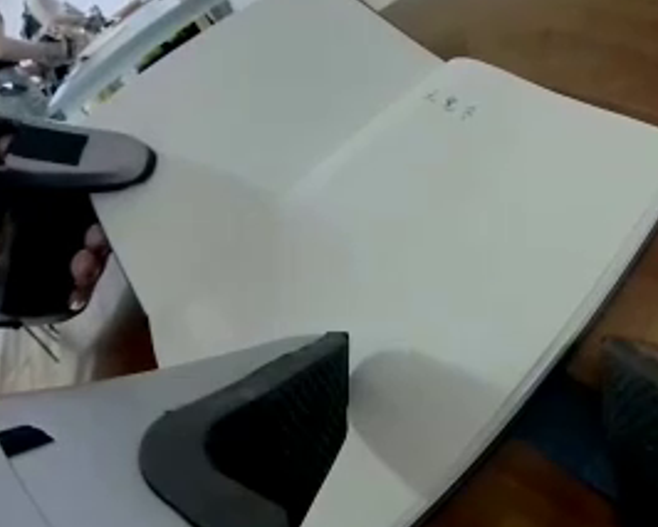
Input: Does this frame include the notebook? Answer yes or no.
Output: Yes
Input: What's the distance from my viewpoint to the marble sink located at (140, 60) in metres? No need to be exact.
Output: I can't see the marble sink here.
